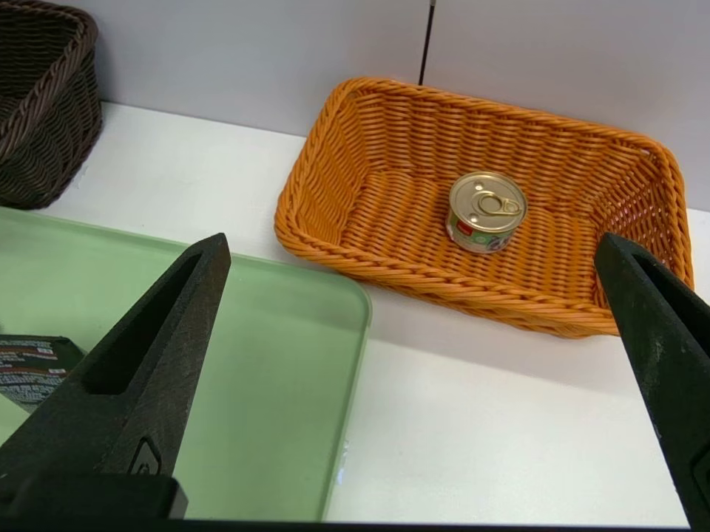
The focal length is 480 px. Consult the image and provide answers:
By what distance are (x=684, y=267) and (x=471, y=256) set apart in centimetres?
15.9

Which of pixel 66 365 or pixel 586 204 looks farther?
pixel 586 204

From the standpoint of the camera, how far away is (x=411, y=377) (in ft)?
1.219

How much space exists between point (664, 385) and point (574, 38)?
0.368 meters

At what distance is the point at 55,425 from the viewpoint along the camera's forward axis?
2.53 inches

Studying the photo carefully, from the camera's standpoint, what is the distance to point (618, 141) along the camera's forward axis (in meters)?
0.403

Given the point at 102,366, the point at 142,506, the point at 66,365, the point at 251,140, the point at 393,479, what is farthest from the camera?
the point at 251,140

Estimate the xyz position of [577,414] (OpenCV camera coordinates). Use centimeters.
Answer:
(16.9, 11.3, 35.8)

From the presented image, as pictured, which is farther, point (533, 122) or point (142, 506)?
point (533, 122)

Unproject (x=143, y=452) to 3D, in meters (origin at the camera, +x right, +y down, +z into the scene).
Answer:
(-0.031, 0.027, 0.070)

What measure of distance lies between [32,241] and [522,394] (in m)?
0.437

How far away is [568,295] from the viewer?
0.400 meters

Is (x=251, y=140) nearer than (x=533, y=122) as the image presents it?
No

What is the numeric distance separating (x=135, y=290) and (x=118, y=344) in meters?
0.357

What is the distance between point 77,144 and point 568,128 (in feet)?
1.492

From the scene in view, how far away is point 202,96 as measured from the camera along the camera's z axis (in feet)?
1.654

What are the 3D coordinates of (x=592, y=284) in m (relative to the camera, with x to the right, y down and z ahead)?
(0.206, 0.016, 0.408)

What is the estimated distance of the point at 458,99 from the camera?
0.419 meters

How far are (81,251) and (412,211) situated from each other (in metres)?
0.296

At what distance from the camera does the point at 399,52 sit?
1.351ft

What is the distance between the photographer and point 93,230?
16.84 inches

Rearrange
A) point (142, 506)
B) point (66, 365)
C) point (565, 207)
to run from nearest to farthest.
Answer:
point (142, 506) → point (66, 365) → point (565, 207)

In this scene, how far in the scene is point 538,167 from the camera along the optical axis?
1.424 feet
